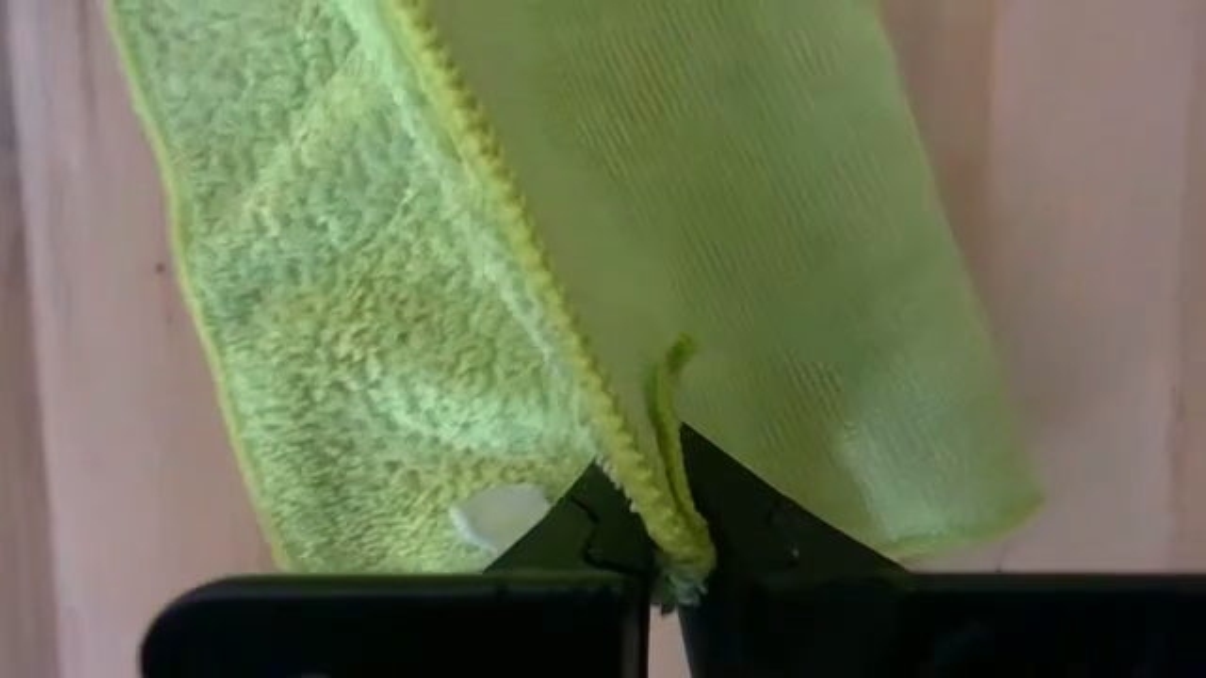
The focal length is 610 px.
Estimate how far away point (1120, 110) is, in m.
0.135
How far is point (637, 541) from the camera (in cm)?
6.4
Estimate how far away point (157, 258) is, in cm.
14.1
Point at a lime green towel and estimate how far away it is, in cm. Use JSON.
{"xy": [692, 123], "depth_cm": 13.1}
